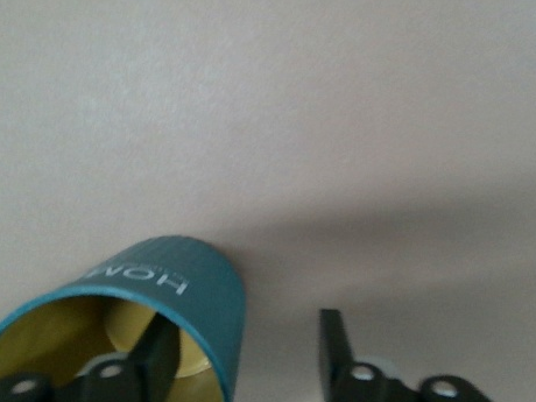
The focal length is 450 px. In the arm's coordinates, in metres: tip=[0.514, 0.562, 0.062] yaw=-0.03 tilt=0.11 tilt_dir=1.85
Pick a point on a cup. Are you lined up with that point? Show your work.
Cup: pixel (181, 290)
Spot straight below the gripper: (263, 284)
Offset right in the image ≈ -0.024 m
Offset up in the image ≈ 0.017 m
Image right, in the arm's axes = (cos(yaw), sin(yaw)) = (cos(-0.03), sin(-0.03)) = (1.000, -0.030)
Image up, in the arm's axes = (-sin(yaw), cos(yaw)) = (0.030, 1.000)
Move = offset right · image right + offset up · image up = -0.024 · (1.000, -0.030) + 0.017 · (0.030, 1.000) = (-0.023, 0.018) m
Target = tip + move = (0.514, 0.562) + (-0.023, 0.018) = (0.491, 0.580) m
Distance to move = √((-0.023)² + 0.018²) = 0.029 m
Lined up (within 0.02 m)? 0.029 ≥ 0.02, so no
